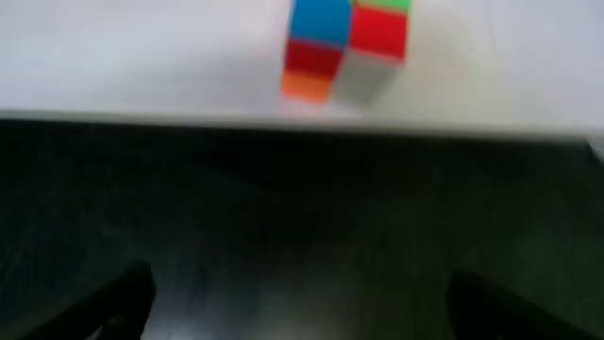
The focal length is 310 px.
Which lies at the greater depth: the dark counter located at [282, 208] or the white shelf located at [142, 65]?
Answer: dark counter
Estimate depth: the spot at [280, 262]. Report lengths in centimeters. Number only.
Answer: 24.4
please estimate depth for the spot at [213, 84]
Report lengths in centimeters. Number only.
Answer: 18.9
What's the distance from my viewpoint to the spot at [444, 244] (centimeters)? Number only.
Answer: 25.3
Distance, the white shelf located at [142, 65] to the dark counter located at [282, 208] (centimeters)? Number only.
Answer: 14.1
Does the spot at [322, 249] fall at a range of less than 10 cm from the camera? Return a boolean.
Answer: False
